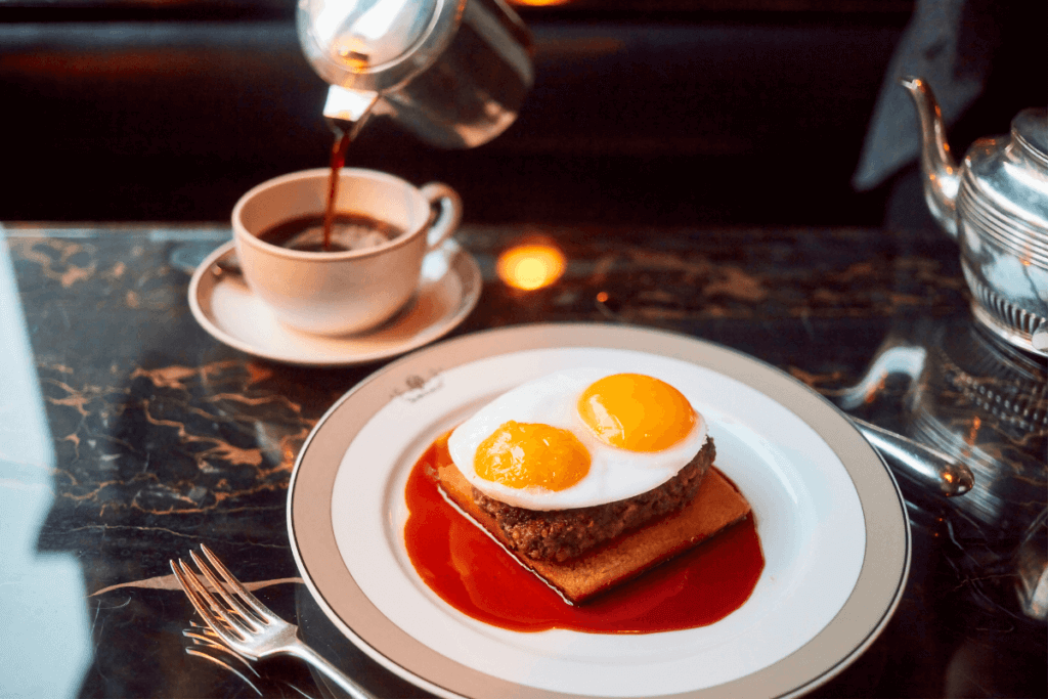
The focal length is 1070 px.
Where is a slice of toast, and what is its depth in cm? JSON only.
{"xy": [621, 549], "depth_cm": 43.8}
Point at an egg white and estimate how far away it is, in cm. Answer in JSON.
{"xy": [565, 417], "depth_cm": 45.6}
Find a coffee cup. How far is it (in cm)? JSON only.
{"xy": [354, 262], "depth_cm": 53.0}
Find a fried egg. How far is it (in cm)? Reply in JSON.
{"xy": [577, 439], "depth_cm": 44.6}
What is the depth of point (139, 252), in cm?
64.4
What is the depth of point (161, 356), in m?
0.560
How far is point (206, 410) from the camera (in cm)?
52.4
